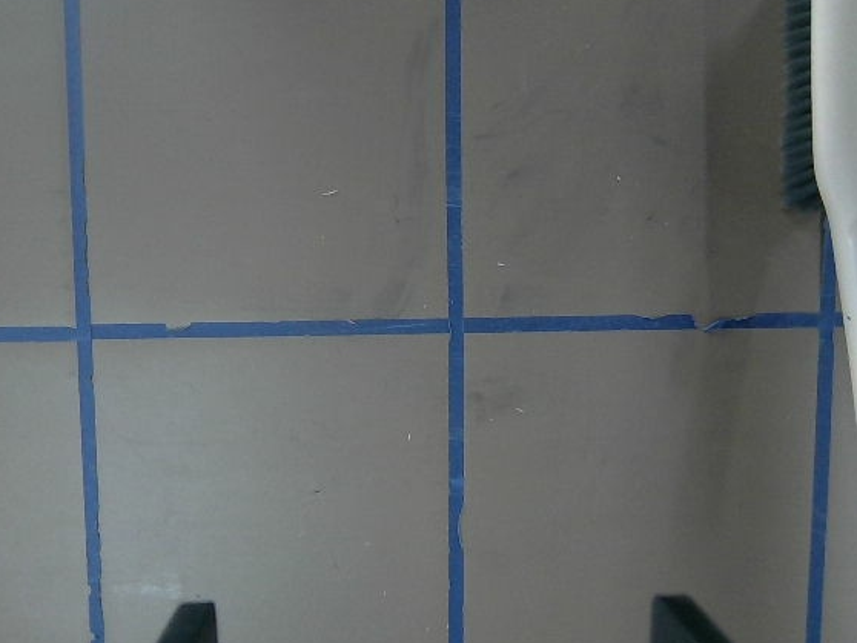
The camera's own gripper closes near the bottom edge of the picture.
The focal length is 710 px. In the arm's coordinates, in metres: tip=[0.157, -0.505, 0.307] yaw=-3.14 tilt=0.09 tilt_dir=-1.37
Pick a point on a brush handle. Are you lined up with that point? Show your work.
Brush handle: at (830, 42)
Spot straight below the gripper: (409, 441)
Error right in the image ≈ 0.234 m
Error up in the image ≈ 0.226 m
Image right, in the arm's axes = (cos(yaw), sin(yaw)) = (cos(-3.14), sin(-3.14)) = (-1.000, -0.002)
Image up, in the arm's axes = (-sin(yaw), cos(yaw)) = (0.002, -1.000)
Move = error right × image right + error up × image up = 0.234 × (-1.000, -0.002) + 0.226 × (0.002, -1.000) = (-0.234, -0.226) m
Target = tip + move = (0.157, -0.505) + (-0.234, -0.226) = (-0.077, -0.731) m
Length of the move = √((-0.234)² + (-0.226)²) = 0.325 m
Lined up (within 0.02 m)? 0.325 ≥ 0.02, so no
